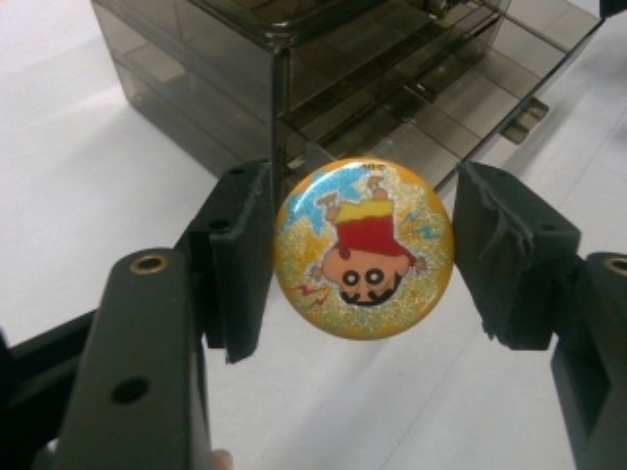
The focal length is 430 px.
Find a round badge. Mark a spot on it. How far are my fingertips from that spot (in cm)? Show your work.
Where the fingertips would meet: pixel (354, 216), depth ≈ 10.8 cm
Round badge: pixel (361, 228), depth ≈ 9.4 cm
Ahead = object depth - fingertip depth = 9.4 - 10.8 = -1.4 cm
Right of the fingertips ≈ 0.1 cm
Down from the fingertips ≈ 0.3 cm
Distance = √(ahead² + right² + down²) = √((-1.4)² + 0.1² + 0.3²) = 1.4 cm
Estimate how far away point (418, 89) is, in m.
0.295
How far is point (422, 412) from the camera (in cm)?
18.3
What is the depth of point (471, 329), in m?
0.206
